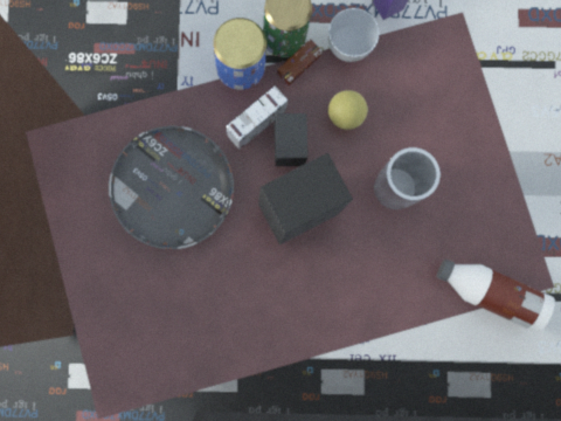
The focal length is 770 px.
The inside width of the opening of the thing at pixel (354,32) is 71 mm.
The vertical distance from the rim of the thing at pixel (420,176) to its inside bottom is 119 mm.
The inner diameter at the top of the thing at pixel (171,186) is 178 mm.
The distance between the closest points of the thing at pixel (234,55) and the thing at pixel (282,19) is 11 mm.
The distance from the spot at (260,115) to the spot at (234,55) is 94 mm.
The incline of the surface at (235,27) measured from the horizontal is 1 degree.
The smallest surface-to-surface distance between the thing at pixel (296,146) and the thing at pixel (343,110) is 37 mm.
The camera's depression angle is 82 degrees.
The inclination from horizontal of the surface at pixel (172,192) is 0 degrees.
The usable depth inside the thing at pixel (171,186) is 17 mm.
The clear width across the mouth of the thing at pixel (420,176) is 61 mm.
